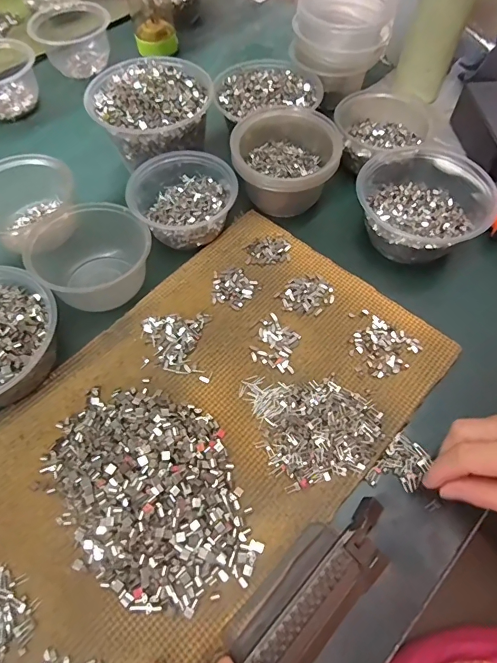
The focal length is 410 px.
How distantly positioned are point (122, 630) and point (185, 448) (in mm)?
125

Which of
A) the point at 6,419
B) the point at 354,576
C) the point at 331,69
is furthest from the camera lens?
the point at 331,69

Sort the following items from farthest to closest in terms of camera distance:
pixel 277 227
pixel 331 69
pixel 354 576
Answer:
pixel 331 69 > pixel 277 227 > pixel 354 576

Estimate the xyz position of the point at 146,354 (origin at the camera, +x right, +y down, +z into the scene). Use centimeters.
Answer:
(-9.6, 2.2, 38.6)

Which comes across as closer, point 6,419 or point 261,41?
point 6,419

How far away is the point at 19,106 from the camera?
0.578 m

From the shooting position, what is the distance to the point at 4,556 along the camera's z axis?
0.305 m

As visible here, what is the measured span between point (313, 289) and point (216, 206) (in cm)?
14.1

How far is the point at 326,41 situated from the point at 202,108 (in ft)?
0.600

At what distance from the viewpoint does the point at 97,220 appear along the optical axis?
44.8 centimetres

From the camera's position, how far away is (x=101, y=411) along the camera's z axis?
0.354 metres

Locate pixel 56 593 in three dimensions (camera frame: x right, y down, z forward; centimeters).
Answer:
(-13.7, 18.6, 29.2)

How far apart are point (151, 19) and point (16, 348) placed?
1.852ft

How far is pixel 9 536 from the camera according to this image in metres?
0.312

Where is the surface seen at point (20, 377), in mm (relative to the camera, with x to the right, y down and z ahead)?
(-188, 38, 338)

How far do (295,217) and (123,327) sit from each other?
23.4 centimetres

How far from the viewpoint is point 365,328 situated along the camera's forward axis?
1.287 feet

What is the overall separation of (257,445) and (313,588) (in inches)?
4.25

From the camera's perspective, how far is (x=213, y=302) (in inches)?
16.30

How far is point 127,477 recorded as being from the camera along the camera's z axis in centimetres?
31.4

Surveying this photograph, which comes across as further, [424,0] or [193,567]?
[424,0]

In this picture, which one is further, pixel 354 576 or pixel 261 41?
pixel 261 41

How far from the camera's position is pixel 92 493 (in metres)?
0.311
